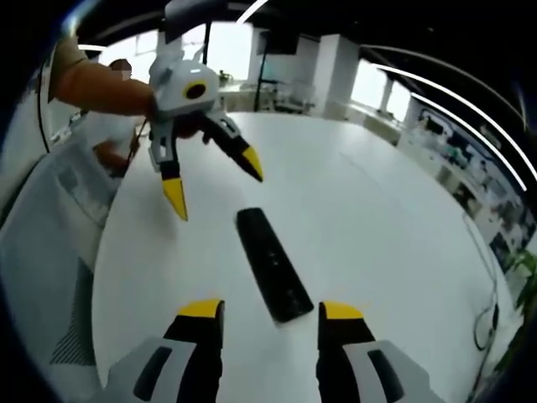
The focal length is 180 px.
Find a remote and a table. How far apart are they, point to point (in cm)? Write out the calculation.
Remote: pixel (273, 264), depth ≈ 18.3 cm
Table: pixel (377, 218), depth ≈ 28.4 cm
Difference in the image plane ≈ 20.0 cm
Depth difference = 28.4 − 18.3 = 10.1 cm
Total distance = √(difference in the image plane² + depth difference²) = √(20.0² + 10.1²) = 22.4 cm
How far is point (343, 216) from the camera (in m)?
0.275
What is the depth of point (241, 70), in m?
2.317
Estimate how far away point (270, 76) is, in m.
1.550
